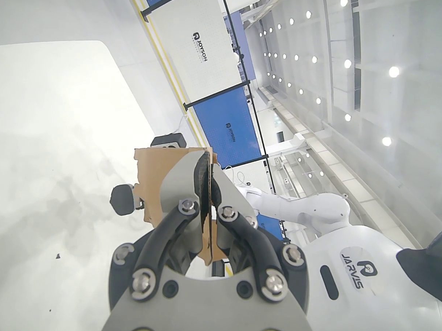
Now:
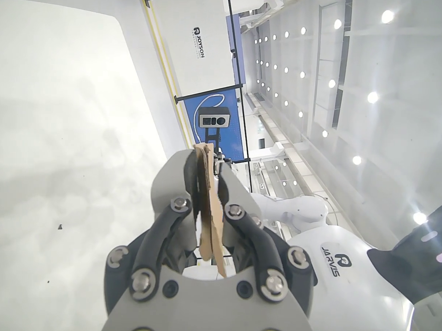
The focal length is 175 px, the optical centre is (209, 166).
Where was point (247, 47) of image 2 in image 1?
[253, 41]
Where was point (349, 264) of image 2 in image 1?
[374, 272]
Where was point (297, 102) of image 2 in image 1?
[312, 88]
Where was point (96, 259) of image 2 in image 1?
[100, 282]
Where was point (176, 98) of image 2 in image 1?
[185, 105]
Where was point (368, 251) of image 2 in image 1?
[397, 254]
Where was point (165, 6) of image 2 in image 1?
[163, 18]
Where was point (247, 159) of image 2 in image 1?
[265, 155]
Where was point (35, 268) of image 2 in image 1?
[36, 298]
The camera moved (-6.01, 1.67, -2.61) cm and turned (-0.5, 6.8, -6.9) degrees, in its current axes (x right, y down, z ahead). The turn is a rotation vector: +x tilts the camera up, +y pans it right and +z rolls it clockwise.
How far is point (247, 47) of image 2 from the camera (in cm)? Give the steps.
Same point in image 1: (253, 41)
Lens distortion: small
With the camera's turn undone = (253, 41) rotated by (0.5, -6.8, 6.9) degrees = (246, 47)
Disparity in x = 246 - 247 = -1 px, too small to triangulate
Depth by eye ≈ 670.2 cm
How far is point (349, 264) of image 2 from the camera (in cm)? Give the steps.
Same point in image 1: (374, 272)
Lens distortion: too large to triangulate
Depth by eye ≈ 36.7 cm
